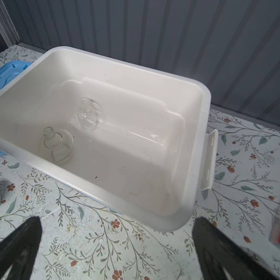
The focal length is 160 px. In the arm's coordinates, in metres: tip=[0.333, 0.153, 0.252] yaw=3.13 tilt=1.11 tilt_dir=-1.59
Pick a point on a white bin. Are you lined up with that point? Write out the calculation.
White bin: pixel (132, 66)
Where the gripper would land, going straight down: (115, 249)
Error right in the picture: about 0.033 m
Error up in the picture: about 0.259 m
Picture right, in the arm's axes = (cos(yaw), sin(yaw)) = (cos(3.13), sin(3.13)) = (-1.000, 0.012)
Picture up, in the arm's axes = (-sin(yaw), cos(yaw)) = (-0.012, -1.000)
Move = error right * picture right + error up * picture up = 0.033 * (-1.000, 0.012) + 0.259 * (-0.012, -1.000) = (-0.036, -0.259) m
New position = tip + move = (0.333, 0.153) + (-0.036, -0.259) = (0.297, -0.106) m
Distance to move = sqrt((-0.036)^2 + (-0.259)^2) = 0.261 m
Lined up (within 0.02 m)? 0.261 >= 0.02, so no
